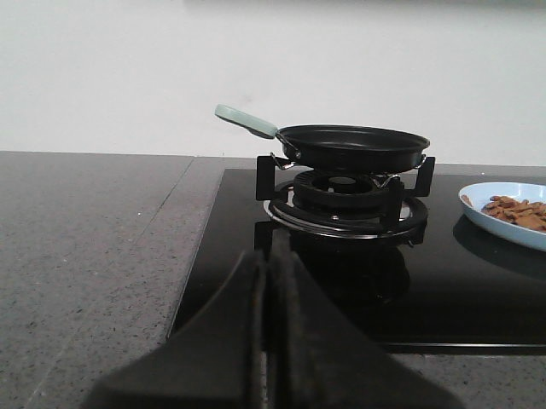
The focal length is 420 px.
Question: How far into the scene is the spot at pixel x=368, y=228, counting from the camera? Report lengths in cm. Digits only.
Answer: 40

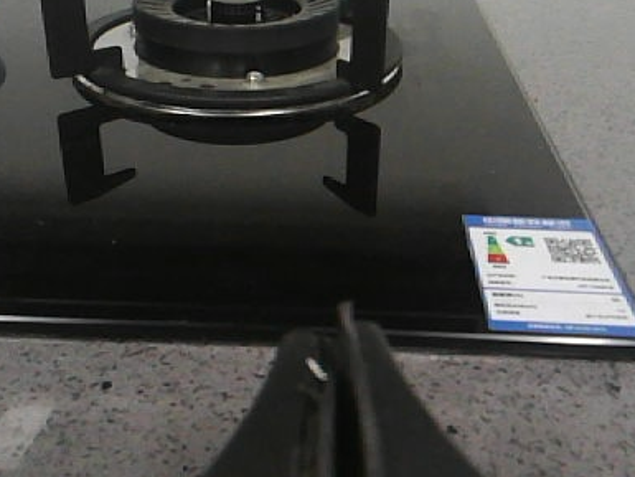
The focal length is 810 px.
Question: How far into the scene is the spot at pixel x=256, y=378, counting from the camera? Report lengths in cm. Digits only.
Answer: 23

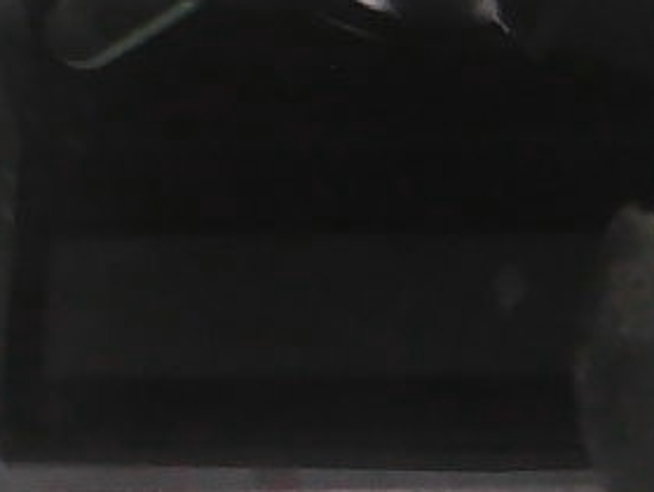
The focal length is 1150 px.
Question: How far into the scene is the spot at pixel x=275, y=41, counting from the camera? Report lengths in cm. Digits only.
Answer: 31

